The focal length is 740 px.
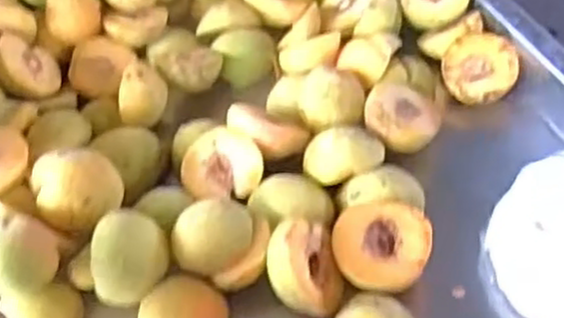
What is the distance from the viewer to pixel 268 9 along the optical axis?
0.70m

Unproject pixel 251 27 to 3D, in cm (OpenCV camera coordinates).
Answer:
(-2.9, -12.1, 68.4)

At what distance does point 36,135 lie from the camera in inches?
22.96

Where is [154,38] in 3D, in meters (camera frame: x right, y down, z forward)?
(-0.116, -0.109, 0.669)

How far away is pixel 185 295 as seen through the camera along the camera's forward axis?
0.50 meters

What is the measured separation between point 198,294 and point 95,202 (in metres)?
0.10

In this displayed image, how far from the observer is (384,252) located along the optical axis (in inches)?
19.11

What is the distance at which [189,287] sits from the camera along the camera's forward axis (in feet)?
1.63

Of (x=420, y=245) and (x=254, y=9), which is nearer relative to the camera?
(x=420, y=245)

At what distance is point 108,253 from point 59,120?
153 millimetres

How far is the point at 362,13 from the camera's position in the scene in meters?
0.67

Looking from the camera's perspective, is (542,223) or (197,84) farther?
(197,84)

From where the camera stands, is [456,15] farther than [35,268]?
Yes

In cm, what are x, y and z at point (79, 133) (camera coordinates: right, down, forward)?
(-16.3, -2.1, 59.3)

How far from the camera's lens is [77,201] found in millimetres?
517

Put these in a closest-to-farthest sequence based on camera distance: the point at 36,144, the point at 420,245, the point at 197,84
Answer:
the point at 420,245 < the point at 36,144 < the point at 197,84

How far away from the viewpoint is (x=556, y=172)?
0.51 metres

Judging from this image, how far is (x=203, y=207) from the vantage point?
0.50m

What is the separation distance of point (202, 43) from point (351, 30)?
139 millimetres

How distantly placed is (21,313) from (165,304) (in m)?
0.10

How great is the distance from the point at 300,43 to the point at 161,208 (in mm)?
214

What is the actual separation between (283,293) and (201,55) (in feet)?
0.89

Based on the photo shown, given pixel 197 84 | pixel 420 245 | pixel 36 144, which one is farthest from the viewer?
pixel 197 84
